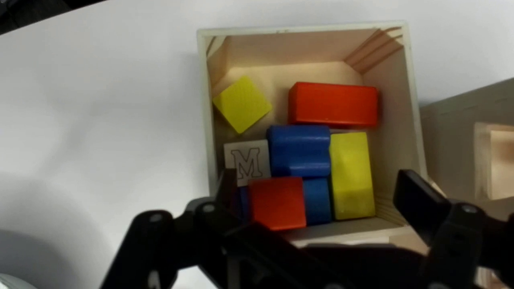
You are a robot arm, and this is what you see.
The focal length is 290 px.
Say the shallow wooden box near (355, 54) is blown leftward. Does it drift toward the middle or the edge of the image?
the middle
Would someone who claims the shallow wooden box near (355, 54) lies right of the image centre be mistaken?
no
